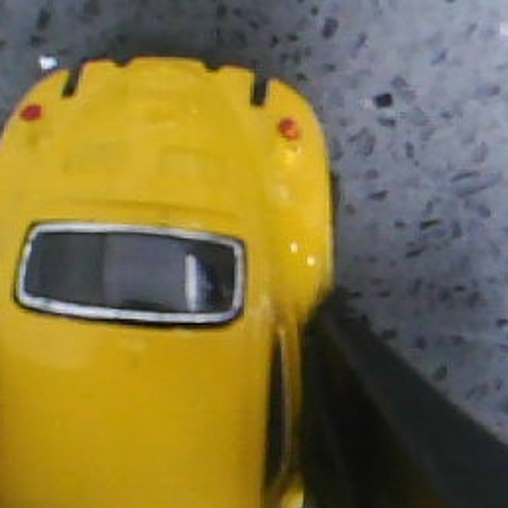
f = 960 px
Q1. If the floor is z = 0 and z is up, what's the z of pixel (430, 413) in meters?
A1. 0.046

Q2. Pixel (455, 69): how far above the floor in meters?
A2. 0.000

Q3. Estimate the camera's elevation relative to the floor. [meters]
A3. 0.131

